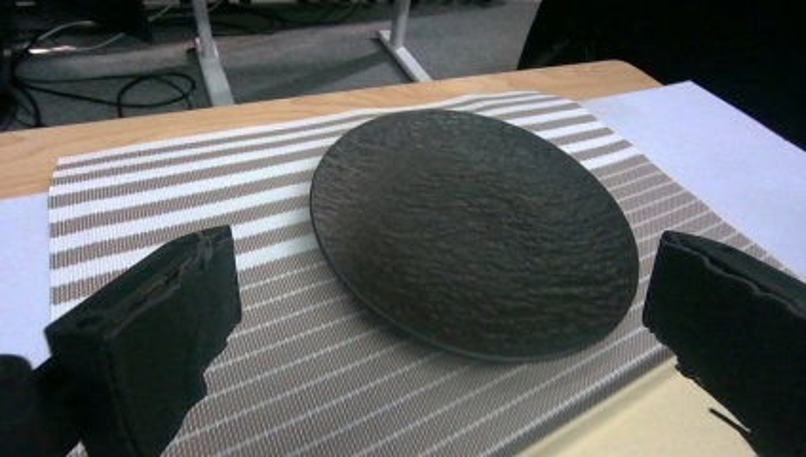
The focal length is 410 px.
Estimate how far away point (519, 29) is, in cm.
218.2
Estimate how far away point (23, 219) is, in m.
0.229
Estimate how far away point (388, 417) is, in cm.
19.1
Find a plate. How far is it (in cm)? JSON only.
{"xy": [474, 233], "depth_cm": 26.7}
